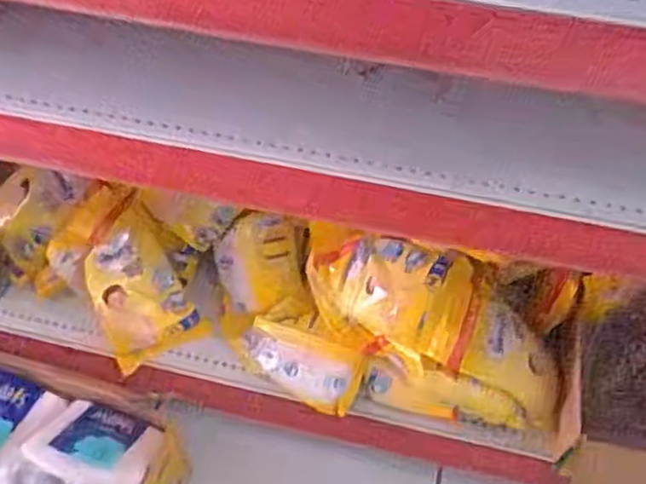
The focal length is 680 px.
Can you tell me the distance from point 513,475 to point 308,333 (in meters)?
0.31

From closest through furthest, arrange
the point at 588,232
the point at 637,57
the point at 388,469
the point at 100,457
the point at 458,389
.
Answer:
the point at 637,57 → the point at 588,232 → the point at 100,457 → the point at 458,389 → the point at 388,469

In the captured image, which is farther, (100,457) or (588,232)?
(100,457)

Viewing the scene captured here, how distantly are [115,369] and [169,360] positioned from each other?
73mm

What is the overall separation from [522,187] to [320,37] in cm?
22.5

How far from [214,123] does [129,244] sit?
0.30 meters

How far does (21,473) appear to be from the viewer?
70.1 cm

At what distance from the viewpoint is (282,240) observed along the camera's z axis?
2.896 ft

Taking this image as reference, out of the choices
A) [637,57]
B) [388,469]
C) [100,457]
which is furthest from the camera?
[388,469]

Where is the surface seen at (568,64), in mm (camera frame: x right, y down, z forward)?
(154, -112, 429)

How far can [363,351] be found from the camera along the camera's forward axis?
832mm

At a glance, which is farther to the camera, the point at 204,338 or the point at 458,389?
the point at 204,338

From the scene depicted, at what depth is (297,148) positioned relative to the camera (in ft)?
1.96

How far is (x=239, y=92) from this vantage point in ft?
2.00

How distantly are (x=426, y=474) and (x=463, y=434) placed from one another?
0.07 meters

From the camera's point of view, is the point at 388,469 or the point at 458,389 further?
the point at 388,469

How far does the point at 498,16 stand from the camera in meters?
0.42

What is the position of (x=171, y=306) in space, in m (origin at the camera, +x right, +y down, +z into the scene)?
(-0.198, 0.084, 0.896)

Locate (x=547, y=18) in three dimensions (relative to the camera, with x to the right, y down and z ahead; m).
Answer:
(0.135, -0.135, 0.412)

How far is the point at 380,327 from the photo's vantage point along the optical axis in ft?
2.67

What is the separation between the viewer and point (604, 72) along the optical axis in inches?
16.94

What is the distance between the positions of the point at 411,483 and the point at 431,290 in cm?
27.8

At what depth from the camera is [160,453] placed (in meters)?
0.77
